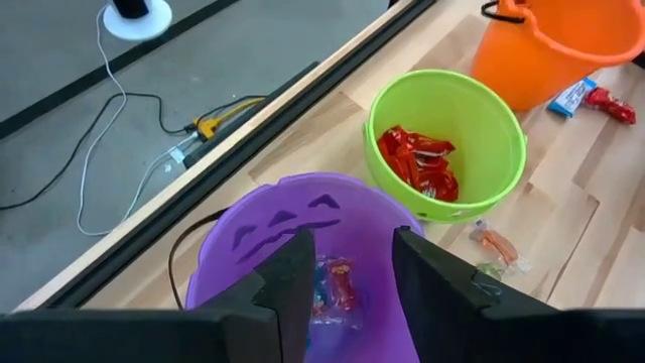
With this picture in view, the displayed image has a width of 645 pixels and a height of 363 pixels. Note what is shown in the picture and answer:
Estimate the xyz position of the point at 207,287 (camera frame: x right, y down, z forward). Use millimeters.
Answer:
(-82, 72, 226)

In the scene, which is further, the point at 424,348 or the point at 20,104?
the point at 20,104

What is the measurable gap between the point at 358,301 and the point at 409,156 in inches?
6.42

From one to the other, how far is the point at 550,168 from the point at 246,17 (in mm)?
1568

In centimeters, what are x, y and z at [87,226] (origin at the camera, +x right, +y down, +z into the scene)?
(-84.3, 14.7, 114.3)

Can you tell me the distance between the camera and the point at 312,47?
61.11 inches

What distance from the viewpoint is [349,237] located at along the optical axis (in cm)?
32.0

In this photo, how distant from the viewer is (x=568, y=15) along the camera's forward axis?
1.406 feet

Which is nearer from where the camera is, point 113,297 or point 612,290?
point 113,297

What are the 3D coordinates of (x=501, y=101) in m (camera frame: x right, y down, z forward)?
(0.172, -0.082, 0.317)

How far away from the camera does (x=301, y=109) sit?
0.417 m

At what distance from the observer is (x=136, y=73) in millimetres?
1409

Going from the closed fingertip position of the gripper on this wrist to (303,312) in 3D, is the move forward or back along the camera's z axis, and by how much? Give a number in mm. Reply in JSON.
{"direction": "back", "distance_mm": 26}

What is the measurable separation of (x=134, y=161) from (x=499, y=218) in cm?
128.2

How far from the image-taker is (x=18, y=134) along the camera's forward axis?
1.252 m

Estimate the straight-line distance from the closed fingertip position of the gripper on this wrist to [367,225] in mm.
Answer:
182

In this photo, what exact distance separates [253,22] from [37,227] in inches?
48.53

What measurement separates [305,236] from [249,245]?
203mm

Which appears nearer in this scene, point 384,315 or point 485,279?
point 485,279

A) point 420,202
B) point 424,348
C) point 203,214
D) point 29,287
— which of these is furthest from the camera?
point 29,287

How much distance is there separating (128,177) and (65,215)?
0.240 metres

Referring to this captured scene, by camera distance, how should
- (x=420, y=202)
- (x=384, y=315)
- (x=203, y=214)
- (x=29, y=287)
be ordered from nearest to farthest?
1. (x=420, y=202)
2. (x=384, y=315)
3. (x=203, y=214)
4. (x=29, y=287)

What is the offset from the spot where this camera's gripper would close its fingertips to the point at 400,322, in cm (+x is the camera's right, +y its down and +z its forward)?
(5.4, 9.9, 16.9)

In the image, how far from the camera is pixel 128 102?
134.8cm

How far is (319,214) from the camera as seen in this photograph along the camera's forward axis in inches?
11.90

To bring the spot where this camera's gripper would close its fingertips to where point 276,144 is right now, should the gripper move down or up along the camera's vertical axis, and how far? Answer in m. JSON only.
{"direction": "up", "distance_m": 0.069}

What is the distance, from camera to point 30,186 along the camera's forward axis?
118.0 centimetres
